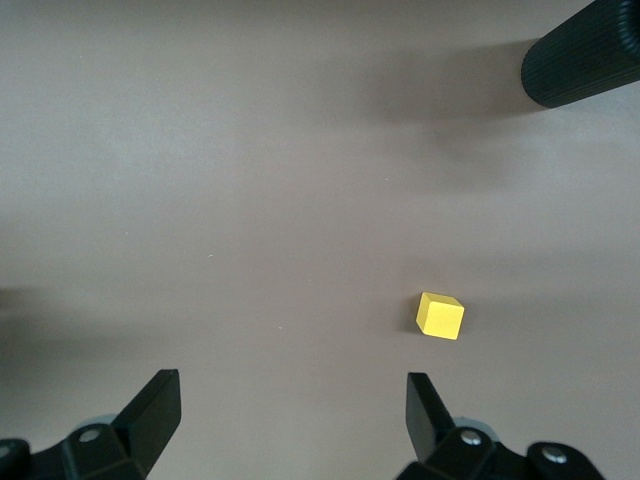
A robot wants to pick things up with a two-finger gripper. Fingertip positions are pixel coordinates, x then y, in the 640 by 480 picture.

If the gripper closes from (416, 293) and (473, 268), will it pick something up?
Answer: No

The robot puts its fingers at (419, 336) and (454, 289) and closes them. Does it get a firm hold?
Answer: Yes

